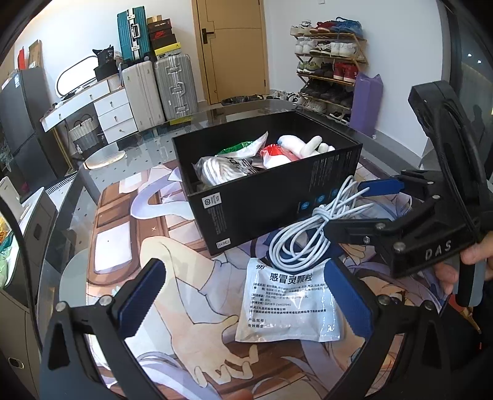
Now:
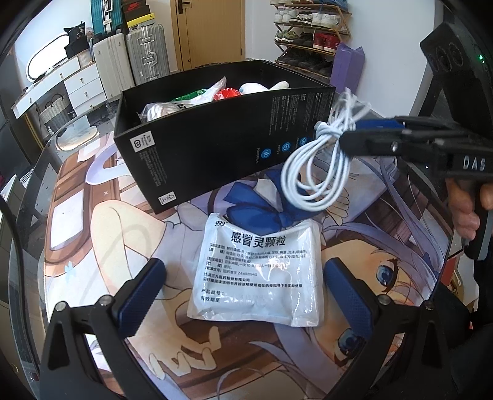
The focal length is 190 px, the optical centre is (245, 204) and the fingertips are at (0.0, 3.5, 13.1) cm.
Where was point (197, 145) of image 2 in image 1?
[254, 203]
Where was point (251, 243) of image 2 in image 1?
[286, 281]
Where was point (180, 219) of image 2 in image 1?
[227, 259]
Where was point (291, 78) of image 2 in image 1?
[323, 132]
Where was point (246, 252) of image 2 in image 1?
[282, 287]
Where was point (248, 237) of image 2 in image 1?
[284, 276]
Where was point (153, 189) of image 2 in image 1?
[214, 236]
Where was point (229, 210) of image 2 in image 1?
[268, 253]
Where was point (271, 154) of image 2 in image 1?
[309, 206]
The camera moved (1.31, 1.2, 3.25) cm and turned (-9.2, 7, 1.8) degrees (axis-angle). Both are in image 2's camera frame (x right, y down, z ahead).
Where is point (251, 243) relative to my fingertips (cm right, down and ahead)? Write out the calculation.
In image 1: (286, 281)
Lens distortion: too large to triangulate
Depth by eye: about 11.6 cm
Right of the camera = (x - centre x) * depth / focal length = (251 - 245) * 11.6 / 190 = 0.4 cm
Down from the camera = (y - centre y) * depth / focal length = (243 - 204) * 11.6 / 190 = 2.4 cm
Offset = (right, down, depth) - fingertips = (0.4, 2.4, 11.6) - (0.0, 3.5, 13.1) = (0.4, -1.1, -1.5) cm
If I closed now, would that point be between the fingertips? maybe
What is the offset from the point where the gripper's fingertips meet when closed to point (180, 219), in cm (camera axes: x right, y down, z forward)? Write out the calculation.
In image 1: (227, 259)
Lens distortion: too large to triangulate
Depth by eye: about 13.8 cm
Right of the camera: about -4.9 cm
Down from the camera: about 1.1 cm
Offset = (right, down, depth) - fingertips = (-4.9, 1.1, 13.8) - (0.0, 3.5, 13.1) = (-4.9, -2.4, 0.7) cm
If I closed now, would that point be between the fingertips? no
